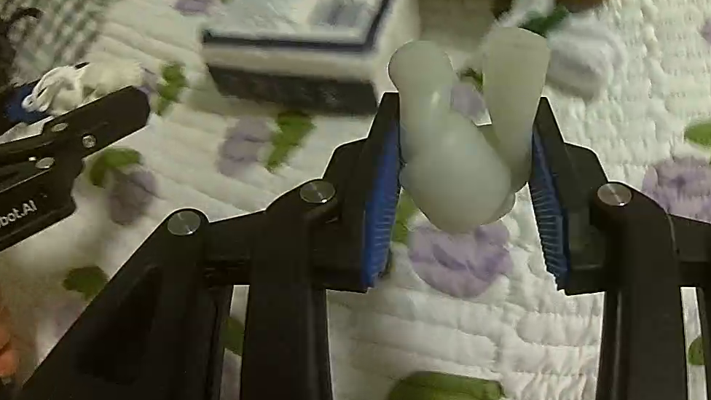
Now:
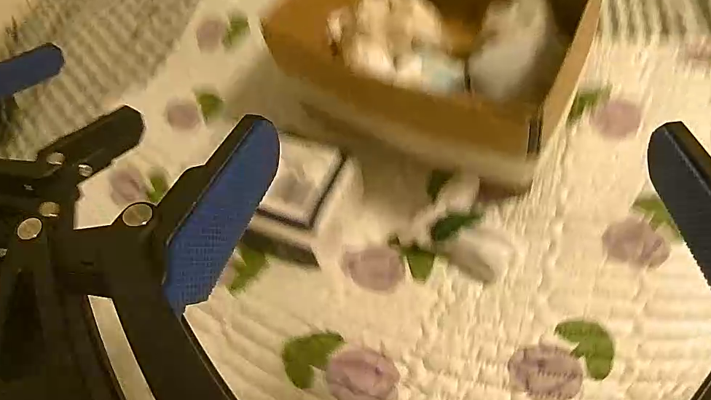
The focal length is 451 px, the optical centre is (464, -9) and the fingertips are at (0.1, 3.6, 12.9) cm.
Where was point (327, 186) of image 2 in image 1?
[382, 3]
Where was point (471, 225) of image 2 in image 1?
[559, 26]
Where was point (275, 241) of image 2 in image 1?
[319, 82]
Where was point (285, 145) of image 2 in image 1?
out of view
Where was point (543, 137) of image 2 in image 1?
out of view
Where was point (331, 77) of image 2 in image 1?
out of view
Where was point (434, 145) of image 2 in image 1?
out of view
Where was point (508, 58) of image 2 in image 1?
out of view
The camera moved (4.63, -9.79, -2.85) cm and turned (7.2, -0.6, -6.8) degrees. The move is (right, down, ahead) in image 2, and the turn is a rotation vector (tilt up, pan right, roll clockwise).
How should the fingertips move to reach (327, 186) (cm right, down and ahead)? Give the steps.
In image 1: (382, 3)
Lens distortion: too large to triangulate
Depth by eye ~ 27.0 cm
Right of the camera ~ -9.1 cm
Down from the camera ~ 12.9 cm
From the fingertips = (right, down, depth) - fingertips = (-9.1, 12.9, 27.0) - (0.1, 3.6, 12.9) = (-9.2, 9.3, 14.1) cm
Between the fingers? no
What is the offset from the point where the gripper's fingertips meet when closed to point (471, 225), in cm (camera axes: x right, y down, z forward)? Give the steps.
In image 1: (559, 26)
Lens distortion: too large to triangulate
Depth by eye ~ 26.8 cm
Right of the camera ~ 0.5 cm
Down from the camera ~ 15.3 cm
From the fingertips = (right, down, depth) - fingertips = (0.5, 15.3, 26.8) - (0.1, 3.6, 12.9) = (0.4, 11.7, 13.9) cm
Between the fingers? no
